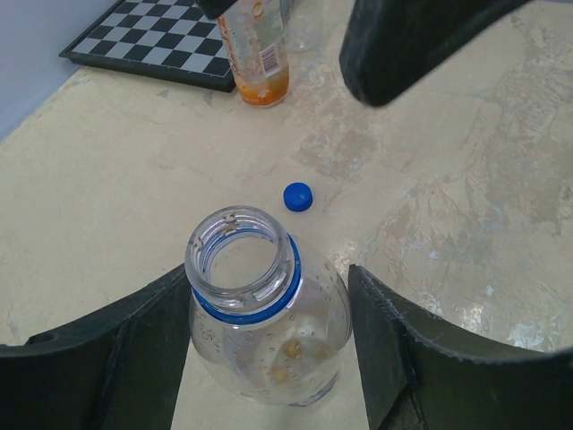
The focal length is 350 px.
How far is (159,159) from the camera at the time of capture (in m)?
0.426

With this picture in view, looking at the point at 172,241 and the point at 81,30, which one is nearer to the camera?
the point at 172,241

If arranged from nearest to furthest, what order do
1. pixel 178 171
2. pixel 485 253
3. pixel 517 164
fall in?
pixel 485 253 < pixel 517 164 < pixel 178 171

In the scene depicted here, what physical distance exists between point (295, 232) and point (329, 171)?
0.272ft

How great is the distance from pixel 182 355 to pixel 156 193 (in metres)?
0.305

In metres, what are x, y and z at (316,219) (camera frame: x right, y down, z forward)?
(0.025, 0.001, 0.356)

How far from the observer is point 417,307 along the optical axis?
0.101 meters

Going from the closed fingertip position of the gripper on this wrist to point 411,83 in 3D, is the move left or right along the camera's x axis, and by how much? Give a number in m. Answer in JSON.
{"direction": "right", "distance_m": 0.029}

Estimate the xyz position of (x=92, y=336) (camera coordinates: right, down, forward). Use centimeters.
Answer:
(-4.4, 2.6, 7.6)

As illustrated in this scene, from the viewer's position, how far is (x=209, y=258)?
0.402ft

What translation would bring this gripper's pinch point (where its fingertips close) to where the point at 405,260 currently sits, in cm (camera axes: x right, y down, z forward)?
(11.3, 1.5, 17.4)

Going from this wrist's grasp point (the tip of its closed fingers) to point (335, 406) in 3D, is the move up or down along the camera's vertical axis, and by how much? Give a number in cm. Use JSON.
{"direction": "down", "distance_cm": 12.2}

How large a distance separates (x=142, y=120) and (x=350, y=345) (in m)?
0.387

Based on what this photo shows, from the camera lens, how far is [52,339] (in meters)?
0.073

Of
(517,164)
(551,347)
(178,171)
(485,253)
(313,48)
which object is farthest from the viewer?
(313,48)

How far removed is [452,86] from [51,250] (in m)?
0.505

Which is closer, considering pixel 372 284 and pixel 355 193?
pixel 372 284

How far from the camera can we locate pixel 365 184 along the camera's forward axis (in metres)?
0.370

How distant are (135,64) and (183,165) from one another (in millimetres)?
205

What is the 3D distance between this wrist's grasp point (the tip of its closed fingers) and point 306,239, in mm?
199

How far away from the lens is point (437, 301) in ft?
0.984

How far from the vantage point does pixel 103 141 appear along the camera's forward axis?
45.7 centimetres

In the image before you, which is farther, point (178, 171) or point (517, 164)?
point (178, 171)

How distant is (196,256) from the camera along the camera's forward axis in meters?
0.122

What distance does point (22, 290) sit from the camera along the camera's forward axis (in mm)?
356

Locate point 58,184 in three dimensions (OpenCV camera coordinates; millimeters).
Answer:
(-289, -42, 427)

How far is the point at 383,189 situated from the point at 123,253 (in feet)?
0.921
